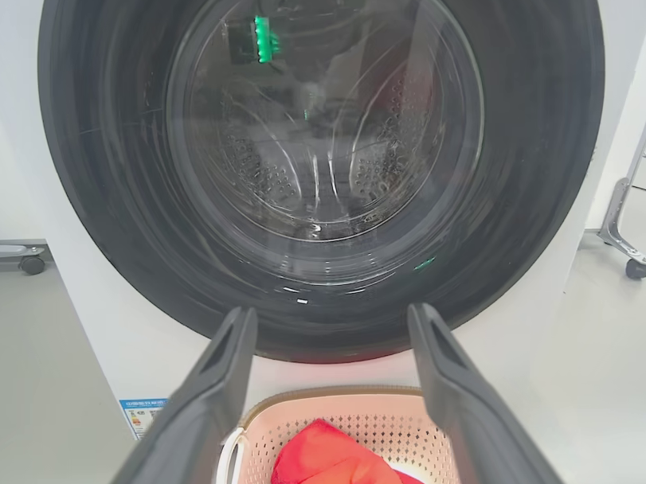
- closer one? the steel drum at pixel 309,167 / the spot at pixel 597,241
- Depth-wise, of the steel drum at pixel 309,167 and the spot at pixel 597,241, the nearer is the steel drum at pixel 309,167.
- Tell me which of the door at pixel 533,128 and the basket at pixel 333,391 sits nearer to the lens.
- Comparing the door at pixel 533,128 and the basket at pixel 333,391, the smaller distance from the camera belongs to the door.
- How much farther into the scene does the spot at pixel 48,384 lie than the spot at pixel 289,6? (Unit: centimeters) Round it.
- How much farther the spot at pixel 48,384 is than the spot at pixel 289,6 from the camera: 36 cm.
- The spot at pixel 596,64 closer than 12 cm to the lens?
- Nope
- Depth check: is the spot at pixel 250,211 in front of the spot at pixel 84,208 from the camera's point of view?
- Nope
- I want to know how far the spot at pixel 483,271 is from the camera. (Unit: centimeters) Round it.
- In this image, the depth of the spot at pixel 483,271 is roughly 38 cm.
